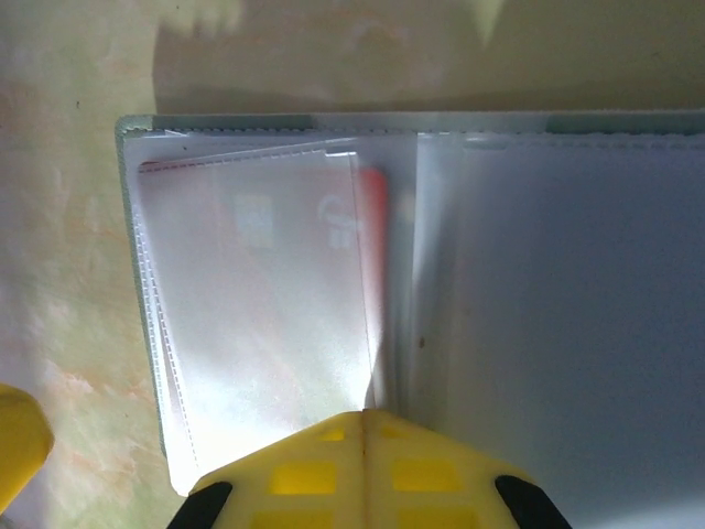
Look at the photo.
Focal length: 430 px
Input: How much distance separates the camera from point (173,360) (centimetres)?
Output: 12
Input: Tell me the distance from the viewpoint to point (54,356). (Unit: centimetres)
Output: 18
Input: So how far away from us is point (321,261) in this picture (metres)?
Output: 0.09
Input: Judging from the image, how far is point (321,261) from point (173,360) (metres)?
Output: 0.06
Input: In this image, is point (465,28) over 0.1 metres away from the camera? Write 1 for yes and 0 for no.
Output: 0
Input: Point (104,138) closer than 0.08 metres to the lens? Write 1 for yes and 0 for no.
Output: 0
